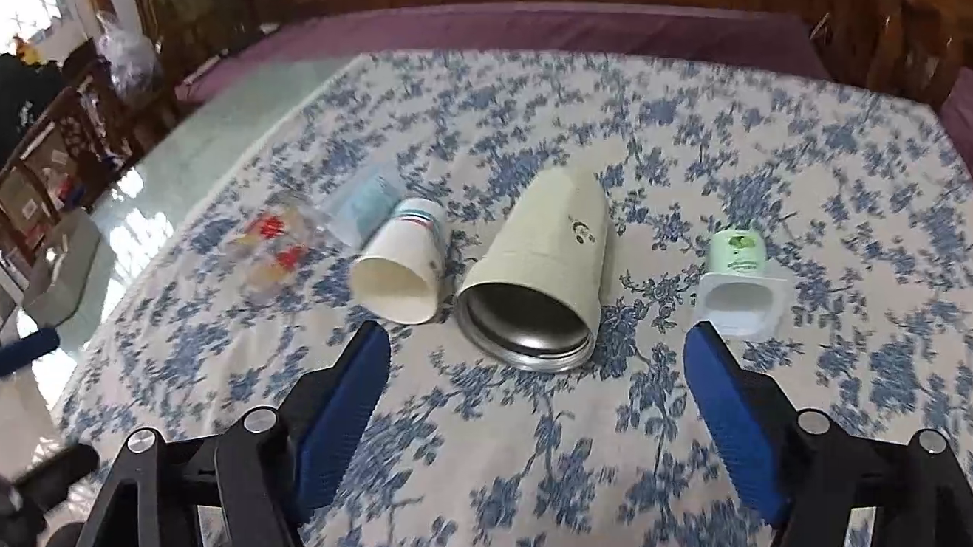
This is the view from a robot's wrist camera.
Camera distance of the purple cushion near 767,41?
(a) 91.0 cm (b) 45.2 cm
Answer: a
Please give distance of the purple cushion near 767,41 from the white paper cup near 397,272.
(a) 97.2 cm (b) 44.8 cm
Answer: a
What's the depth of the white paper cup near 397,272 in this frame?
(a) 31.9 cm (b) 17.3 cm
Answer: a
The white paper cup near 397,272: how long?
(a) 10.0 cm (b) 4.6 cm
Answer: a
